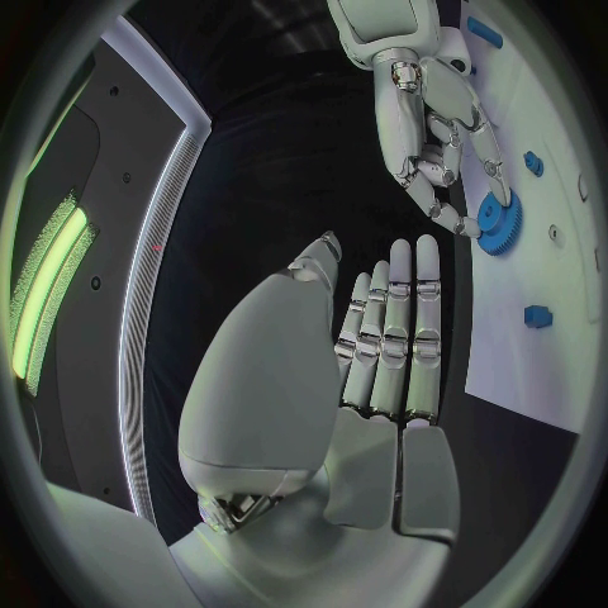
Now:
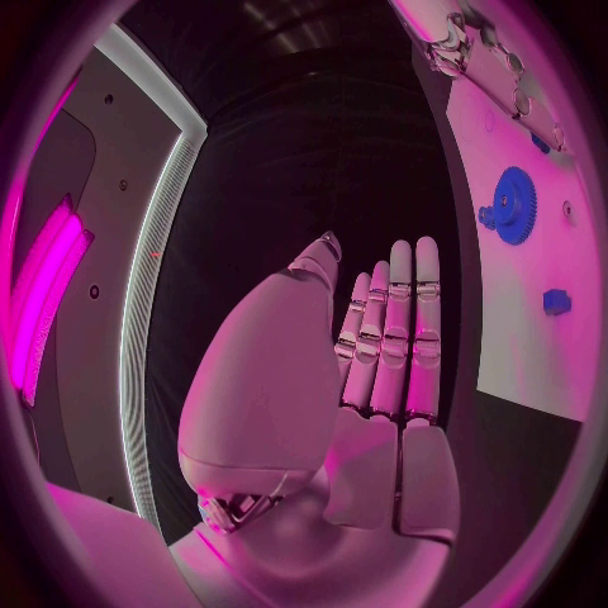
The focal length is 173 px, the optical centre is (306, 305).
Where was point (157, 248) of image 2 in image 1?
[158, 243]
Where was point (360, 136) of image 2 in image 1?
[362, 139]
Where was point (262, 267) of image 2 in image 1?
[263, 266]
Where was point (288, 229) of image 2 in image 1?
[289, 229]
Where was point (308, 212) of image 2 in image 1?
[309, 212]
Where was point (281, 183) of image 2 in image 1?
[284, 182]
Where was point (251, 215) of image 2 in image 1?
[253, 214]
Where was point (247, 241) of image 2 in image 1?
[249, 238]
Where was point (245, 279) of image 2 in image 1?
[246, 276]
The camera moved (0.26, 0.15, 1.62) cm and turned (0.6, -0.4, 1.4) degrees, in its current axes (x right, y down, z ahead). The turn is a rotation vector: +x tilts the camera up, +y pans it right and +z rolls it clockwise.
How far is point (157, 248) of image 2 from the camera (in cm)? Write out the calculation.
Match in image 1: (158, 243)
Lens distortion: too large to triangulate
Depth ≈ 85.1 cm
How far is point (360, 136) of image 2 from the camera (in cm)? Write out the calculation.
Match in image 1: (362, 139)
Lens distortion: too large to triangulate
Depth ≈ 56.6 cm
